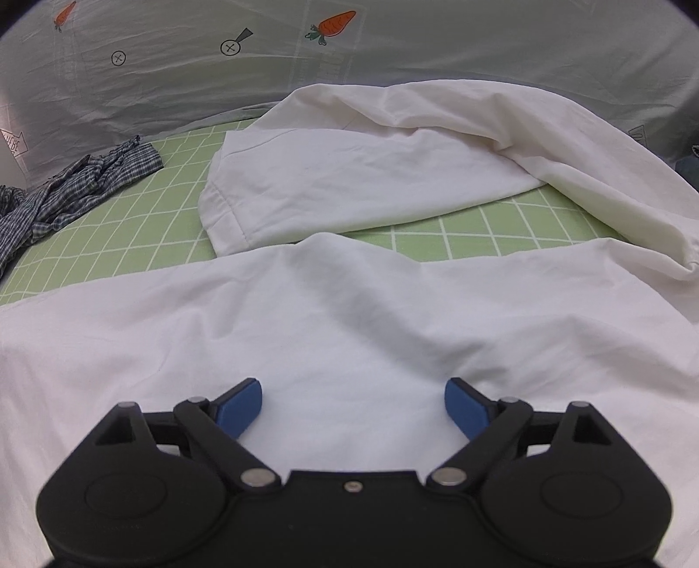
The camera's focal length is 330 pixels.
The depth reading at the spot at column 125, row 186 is 30.4 cm.
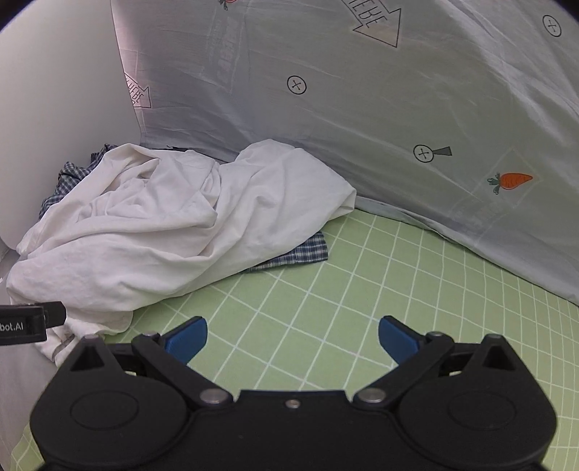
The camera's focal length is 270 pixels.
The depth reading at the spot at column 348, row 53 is 23.9 cm.
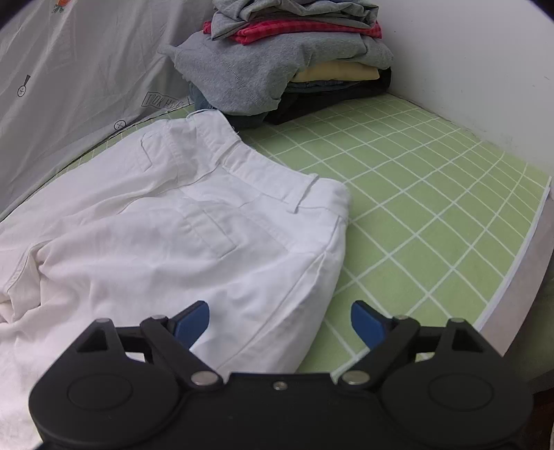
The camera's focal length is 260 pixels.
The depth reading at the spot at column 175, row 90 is 47.5 cm.
